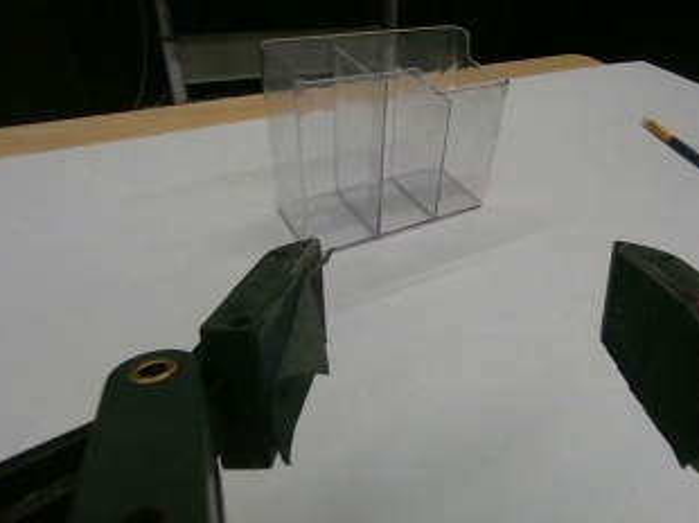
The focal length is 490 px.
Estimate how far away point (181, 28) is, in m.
1.452
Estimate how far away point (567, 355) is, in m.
0.239
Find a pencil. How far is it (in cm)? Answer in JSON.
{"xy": [655, 127], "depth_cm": 46.2}
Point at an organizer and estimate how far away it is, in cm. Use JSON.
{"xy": [382, 100], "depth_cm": 23.9}
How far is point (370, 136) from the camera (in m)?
0.249
